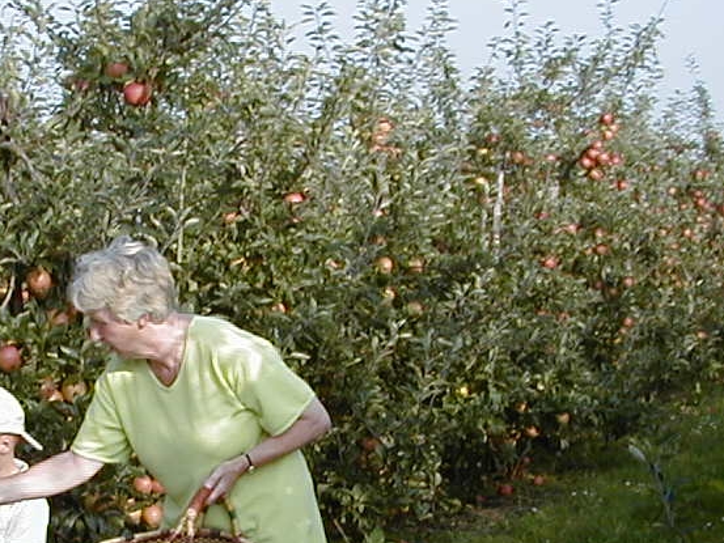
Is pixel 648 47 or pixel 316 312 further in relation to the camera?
pixel 648 47

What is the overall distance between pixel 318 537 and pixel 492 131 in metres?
4.60

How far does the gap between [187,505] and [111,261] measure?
25.4 inches

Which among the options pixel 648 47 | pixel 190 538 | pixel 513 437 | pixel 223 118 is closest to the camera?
pixel 190 538

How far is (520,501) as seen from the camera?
23.1 feet

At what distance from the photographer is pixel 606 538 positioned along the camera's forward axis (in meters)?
5.71

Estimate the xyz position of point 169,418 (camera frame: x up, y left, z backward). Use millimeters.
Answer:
(-358, 471, -3109)

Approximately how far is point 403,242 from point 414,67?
148 centimetres

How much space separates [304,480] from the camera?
126 inches

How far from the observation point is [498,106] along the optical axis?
25.2ft

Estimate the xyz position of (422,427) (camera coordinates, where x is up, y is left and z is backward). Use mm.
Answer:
(-728, -279, -6013)

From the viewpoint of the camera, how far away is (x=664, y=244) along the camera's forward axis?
32.1 feet

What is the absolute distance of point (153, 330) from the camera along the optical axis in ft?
9.93

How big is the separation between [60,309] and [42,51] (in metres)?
0.93

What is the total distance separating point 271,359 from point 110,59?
1.57m

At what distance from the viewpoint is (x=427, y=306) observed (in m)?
6.32

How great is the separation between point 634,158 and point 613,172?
0.83 metres

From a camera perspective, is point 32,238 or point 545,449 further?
point 545,449

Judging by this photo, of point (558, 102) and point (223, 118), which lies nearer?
point (223, 118)

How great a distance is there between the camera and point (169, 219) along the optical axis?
4.37m

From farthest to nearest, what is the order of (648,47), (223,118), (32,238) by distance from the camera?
(648,47)
(223,118)
(32,238)

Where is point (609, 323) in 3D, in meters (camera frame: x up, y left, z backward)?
(-0.36, -1.61, -8.67)

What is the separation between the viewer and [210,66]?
469cm
